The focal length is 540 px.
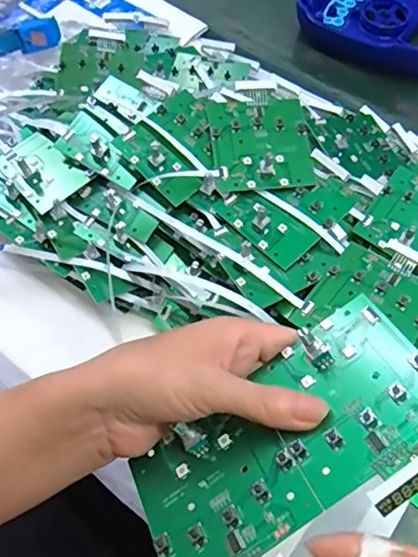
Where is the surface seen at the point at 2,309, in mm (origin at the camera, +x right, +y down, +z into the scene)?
(-165, 25, 443)

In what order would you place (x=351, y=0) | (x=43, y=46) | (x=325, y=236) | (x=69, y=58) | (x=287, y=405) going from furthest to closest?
1. (x=351, y=0)
2. (x=43, y=46)
3. (x=69, y=58)
4. (x=325, y=236)
5. (x=287, y=405)

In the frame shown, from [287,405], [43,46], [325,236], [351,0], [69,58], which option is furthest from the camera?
[351,0]

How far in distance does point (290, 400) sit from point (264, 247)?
0.163 metres

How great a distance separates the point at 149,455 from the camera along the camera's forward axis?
11.09 inches

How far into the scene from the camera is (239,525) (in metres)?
0.238

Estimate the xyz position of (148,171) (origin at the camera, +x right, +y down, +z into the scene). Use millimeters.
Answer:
(-46, -82, 424)

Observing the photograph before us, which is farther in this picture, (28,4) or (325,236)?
(28,4)

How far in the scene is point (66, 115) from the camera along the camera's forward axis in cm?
47.3

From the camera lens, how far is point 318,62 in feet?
1.930

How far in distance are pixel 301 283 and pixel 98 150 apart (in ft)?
0.626

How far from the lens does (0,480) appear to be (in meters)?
0.272

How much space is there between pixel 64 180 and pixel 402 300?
10.94 inches

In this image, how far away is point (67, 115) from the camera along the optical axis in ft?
1.552

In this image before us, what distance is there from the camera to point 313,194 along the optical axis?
1.344ft

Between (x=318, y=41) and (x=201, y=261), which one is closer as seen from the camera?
(x=201, y=261)

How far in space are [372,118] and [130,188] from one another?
0.242 metres

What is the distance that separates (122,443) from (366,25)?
0.550 meters

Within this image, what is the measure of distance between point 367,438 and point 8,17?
613mm

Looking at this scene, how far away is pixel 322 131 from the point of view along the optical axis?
1.551 ft

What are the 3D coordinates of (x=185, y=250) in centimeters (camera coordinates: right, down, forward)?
(-1.8, -2.2, 42.6)

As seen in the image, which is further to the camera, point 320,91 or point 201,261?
point 320,91

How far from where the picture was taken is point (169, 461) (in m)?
0.274
